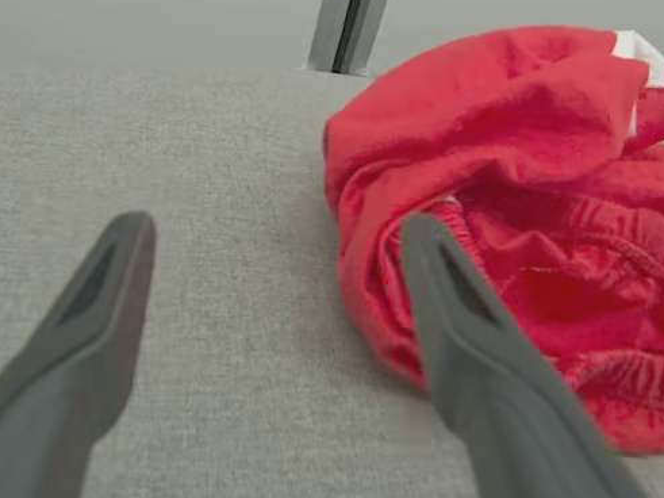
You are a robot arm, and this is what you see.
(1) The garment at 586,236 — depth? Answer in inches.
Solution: approx. 8.7in
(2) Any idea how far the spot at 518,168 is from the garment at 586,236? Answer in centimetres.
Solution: approx. 3.3cm
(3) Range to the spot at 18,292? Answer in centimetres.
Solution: approx. 20.5cm
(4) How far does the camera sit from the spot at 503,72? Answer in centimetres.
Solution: approx. 23.4cm
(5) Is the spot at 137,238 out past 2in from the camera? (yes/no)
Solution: yes
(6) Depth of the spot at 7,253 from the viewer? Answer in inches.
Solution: approx. 8.5in
